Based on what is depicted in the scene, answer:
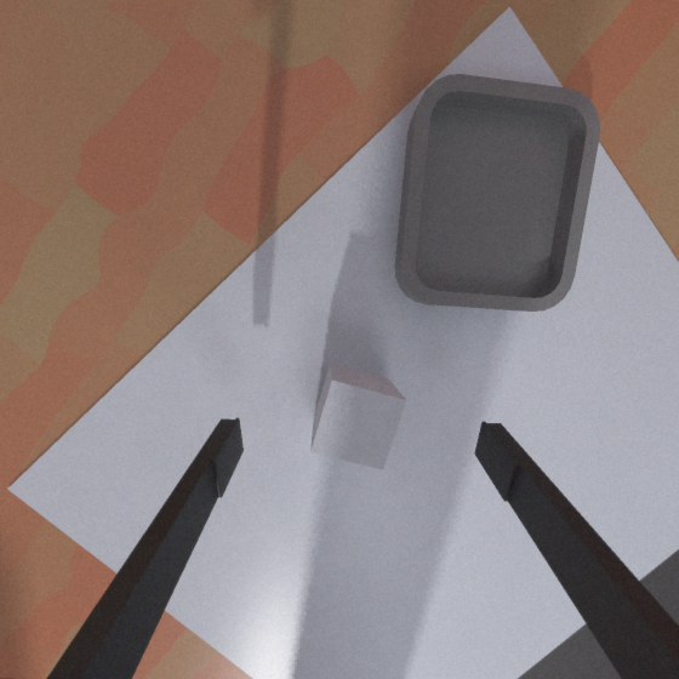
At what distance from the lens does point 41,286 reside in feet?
0.46

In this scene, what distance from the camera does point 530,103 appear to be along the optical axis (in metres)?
0.13

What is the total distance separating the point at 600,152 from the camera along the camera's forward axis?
0.14m

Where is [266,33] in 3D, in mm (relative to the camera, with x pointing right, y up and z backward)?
(-35, 147, -130)

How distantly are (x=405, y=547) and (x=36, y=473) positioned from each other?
0.714 ft

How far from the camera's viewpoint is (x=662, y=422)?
0.554ft

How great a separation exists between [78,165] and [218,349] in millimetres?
111

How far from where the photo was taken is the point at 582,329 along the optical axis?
0.16 metres

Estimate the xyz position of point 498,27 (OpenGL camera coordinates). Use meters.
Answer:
(0.079, 0.154, -0.134)

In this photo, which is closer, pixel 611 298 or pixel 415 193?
pixel 415 193

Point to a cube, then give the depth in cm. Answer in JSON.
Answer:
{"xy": [357, 417], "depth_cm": 12.0}

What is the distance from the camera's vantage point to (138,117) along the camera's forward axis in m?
0.13

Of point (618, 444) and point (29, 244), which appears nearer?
point (29, 244)

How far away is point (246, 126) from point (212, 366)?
0.12m

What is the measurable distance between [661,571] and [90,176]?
1.81 m

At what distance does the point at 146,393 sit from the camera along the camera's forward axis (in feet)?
0.49

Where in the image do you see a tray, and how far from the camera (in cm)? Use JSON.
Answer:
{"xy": [495, 193], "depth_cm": 14.2}

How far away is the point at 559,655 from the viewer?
1.01 meters
